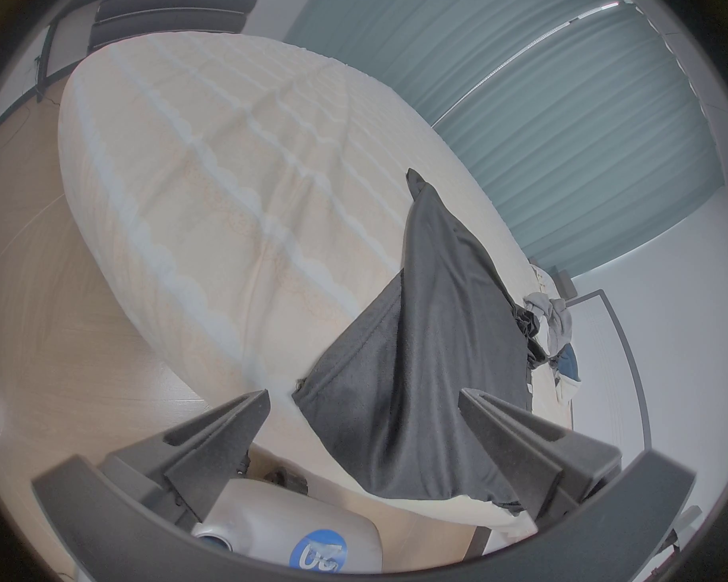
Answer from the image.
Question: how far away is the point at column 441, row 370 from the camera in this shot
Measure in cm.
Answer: 18.7

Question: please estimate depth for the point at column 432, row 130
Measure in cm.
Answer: 92.5

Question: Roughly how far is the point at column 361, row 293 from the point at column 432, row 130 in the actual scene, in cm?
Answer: 122.4

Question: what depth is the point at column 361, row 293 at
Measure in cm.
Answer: 16.4

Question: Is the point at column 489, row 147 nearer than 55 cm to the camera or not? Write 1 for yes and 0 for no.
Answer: 0

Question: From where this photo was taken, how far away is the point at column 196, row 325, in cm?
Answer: 9.6

